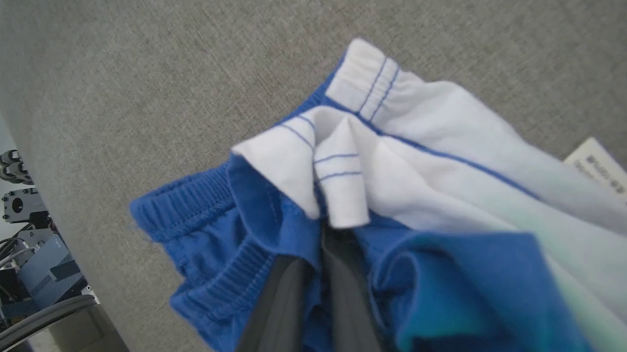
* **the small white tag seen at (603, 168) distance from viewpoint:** 8.6 centimetres
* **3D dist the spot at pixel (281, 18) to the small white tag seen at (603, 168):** 13.6 centimetres
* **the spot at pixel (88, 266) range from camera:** 15.2 centimetres
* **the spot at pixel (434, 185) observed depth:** 7.9 centimetres
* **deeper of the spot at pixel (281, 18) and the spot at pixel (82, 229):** the spot at pixel (82, 229)
